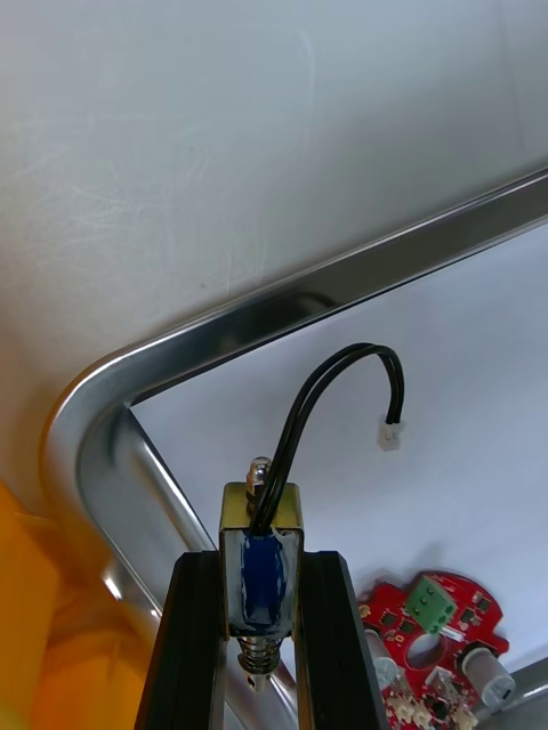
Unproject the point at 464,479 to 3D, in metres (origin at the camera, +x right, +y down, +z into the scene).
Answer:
(0.079, 0.049, 0.175)

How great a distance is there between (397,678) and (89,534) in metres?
0.152

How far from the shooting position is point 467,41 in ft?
0.417

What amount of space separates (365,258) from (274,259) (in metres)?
0.035

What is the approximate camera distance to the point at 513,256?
14.7 cm

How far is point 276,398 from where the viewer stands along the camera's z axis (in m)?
0.151

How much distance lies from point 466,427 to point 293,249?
0.308 feet

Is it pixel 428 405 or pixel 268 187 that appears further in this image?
pixel 428 405

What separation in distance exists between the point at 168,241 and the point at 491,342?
0.376ft

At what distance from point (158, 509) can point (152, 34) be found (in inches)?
5.53

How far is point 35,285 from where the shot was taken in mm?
131

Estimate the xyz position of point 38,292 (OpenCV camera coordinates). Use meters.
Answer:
(-0.066, -0.018, 0.132)

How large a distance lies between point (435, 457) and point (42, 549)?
5.65 inches

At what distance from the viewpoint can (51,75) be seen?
0.115 metres

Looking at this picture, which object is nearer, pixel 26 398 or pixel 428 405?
pixel 26 398

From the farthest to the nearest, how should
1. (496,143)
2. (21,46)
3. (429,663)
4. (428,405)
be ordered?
(429,663), (428,405), (496,143), (21,46)

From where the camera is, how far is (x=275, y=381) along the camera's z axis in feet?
0.488

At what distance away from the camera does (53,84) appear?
11.6 centimetres

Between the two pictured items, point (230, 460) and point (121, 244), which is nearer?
point (121, 244)

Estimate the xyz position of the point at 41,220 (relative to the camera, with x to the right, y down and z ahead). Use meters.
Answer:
(-0.063, -0.038, 0.126)

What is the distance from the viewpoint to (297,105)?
12.6cm

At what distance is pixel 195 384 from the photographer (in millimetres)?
144

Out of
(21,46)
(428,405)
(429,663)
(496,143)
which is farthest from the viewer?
(429,663)
